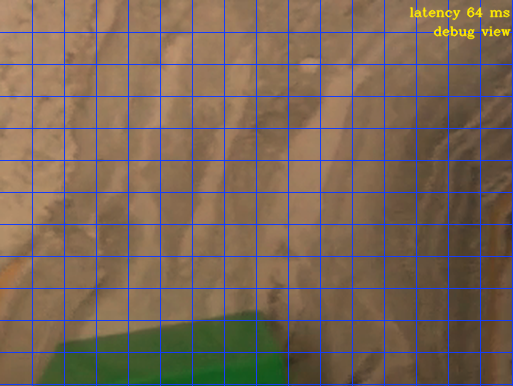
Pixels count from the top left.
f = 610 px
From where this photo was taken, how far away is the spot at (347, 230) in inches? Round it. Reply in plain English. Approximately 4 in.
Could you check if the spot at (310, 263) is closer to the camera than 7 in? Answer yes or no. Yes.
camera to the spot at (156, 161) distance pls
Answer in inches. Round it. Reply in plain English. Approximately 3 in.
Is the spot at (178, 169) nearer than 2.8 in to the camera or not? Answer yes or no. No.
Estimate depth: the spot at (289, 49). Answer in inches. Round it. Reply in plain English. 4 in.
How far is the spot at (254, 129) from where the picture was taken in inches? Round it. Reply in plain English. 4 in.
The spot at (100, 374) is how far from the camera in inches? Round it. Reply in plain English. Looks like 3 in.
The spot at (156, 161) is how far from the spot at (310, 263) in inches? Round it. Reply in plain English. approx 1 in
